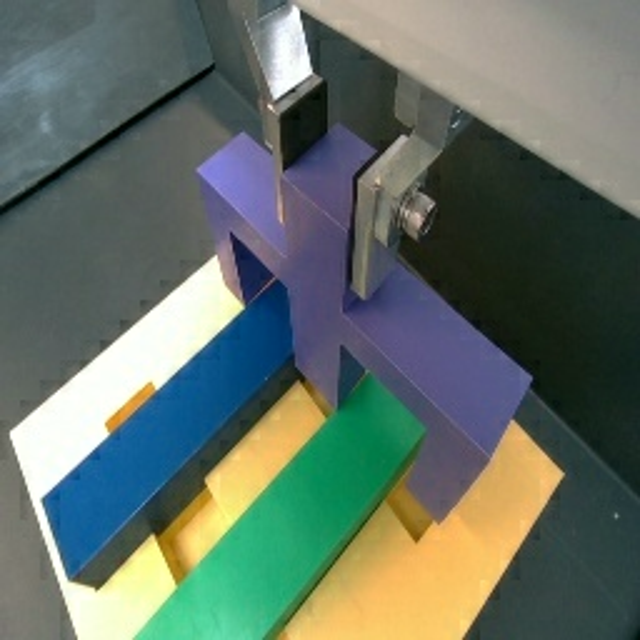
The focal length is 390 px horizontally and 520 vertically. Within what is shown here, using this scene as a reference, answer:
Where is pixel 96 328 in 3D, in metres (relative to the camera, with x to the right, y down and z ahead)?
(-0.184, 0.006, 0.328)

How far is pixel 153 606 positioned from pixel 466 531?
162mm

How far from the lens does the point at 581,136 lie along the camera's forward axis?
6.1 cm

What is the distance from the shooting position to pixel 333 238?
13.3 centimetres

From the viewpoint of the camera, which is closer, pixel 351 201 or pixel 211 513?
pixel 351 201

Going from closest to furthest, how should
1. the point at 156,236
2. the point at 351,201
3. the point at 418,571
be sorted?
1. the point at 351,201
2. the point at 418,571
3. the point at 156,236

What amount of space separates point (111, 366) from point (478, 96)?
249 mm

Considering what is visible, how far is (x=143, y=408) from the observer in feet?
0.69

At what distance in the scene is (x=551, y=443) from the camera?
0.27m

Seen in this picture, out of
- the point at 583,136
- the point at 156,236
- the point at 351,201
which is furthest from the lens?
the point at 156,236

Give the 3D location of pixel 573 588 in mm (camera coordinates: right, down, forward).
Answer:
(160, 124, 236)

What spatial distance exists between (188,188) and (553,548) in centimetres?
37.6

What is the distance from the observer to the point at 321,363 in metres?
0.19

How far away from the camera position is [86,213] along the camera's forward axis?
15.12 inches

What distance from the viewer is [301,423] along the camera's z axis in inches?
9.03

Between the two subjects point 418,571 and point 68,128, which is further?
point 68,128

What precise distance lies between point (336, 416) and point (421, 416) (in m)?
0.07

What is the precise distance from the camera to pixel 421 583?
19.3 cm

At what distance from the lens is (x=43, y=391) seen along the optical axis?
30.7 cm

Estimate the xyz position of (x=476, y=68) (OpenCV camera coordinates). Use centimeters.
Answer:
(2.8, -3.3, 6.7)

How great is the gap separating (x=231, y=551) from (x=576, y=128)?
178mm

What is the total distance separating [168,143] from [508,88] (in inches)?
16.40
